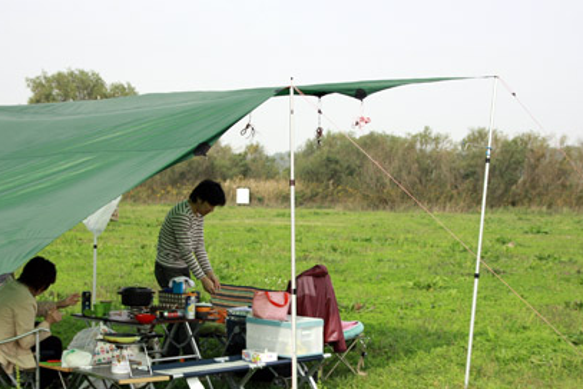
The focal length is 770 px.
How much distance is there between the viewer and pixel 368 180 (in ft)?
83.5

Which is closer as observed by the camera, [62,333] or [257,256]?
[62,333]

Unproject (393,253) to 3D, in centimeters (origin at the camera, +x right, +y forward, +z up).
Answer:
(169, 1288, -99)

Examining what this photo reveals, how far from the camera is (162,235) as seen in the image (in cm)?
625

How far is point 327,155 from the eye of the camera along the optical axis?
27.8m

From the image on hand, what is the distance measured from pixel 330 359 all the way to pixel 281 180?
2043 cm

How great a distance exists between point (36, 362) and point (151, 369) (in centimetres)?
77

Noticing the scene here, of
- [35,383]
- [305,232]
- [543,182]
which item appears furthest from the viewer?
[543,182]

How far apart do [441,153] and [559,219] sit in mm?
5824

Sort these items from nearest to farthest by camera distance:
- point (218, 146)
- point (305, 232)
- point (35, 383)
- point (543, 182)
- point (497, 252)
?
point (35, 383) < point (497, 252) < point (305, 232) < point (543, 182) < point (218, 146)

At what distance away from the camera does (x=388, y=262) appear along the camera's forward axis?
1181cm

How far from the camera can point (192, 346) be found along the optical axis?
5.93m

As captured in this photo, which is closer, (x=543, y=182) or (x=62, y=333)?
(x=62, y=333)

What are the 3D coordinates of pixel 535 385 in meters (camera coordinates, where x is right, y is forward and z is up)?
(1.79, 5.73, -1.41)

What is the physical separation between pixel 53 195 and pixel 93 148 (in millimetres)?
723

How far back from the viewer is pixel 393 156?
26.2 meters

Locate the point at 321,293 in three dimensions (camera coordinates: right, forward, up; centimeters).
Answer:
(22, 557, -72)

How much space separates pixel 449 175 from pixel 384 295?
52.9ft

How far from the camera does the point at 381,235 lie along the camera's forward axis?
1551cm

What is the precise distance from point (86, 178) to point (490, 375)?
3.43m

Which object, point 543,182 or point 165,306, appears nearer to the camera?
point 165,306

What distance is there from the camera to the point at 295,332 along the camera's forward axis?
487cm

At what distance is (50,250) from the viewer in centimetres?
1255
